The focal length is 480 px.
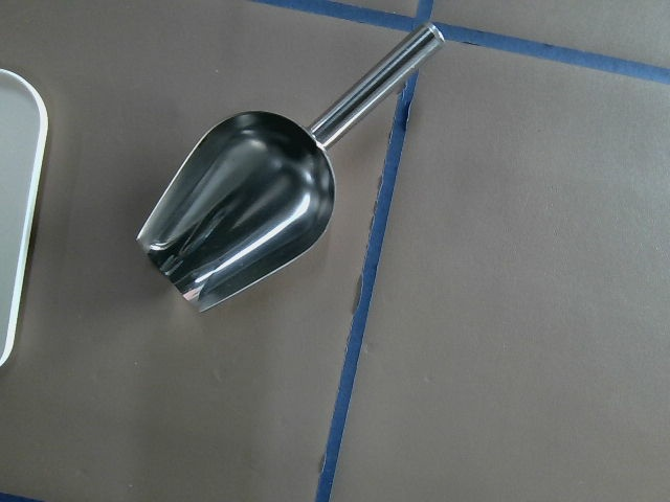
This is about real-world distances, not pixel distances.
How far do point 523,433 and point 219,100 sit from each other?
0.324 meters

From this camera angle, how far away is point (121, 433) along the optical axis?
0.358m

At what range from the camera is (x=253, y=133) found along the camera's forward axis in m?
0.305

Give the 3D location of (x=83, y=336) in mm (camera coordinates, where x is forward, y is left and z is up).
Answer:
(354, 185, -64)

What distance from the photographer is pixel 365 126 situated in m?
0.338

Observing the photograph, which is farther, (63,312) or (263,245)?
(63,312)

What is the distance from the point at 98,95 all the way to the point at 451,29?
0.250 m

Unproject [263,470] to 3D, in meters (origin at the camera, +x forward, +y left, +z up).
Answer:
(0.358, 0.054, -0.163)

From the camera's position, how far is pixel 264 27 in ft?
1.098

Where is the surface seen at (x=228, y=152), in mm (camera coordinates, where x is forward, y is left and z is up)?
(310, 69, 62)

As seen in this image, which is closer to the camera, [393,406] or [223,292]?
[223,292]

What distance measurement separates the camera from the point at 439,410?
35.3 cm

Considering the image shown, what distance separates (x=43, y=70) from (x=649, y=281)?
17.88 inches

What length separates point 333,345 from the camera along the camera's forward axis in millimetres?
350

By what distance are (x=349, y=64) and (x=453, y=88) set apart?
0.074m

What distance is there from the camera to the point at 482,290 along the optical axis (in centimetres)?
34.6

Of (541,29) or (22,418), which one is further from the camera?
(22,418)

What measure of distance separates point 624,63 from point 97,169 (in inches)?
14.76

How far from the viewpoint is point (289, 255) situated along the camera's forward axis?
317 mm

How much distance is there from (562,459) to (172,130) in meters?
0.369

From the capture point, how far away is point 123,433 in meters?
0.358
